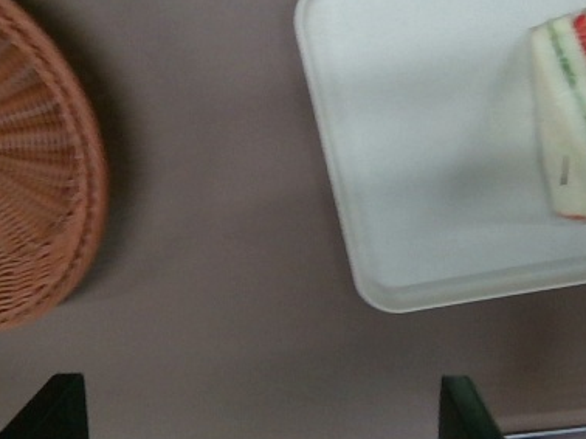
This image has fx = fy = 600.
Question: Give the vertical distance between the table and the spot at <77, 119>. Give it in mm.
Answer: 58 mm.

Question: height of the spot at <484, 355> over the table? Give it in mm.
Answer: 0 mm.

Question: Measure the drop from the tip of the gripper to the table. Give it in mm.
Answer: 299 mm.

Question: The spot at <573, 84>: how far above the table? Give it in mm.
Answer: 43 mm.

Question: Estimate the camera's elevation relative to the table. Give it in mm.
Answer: 431 mm.

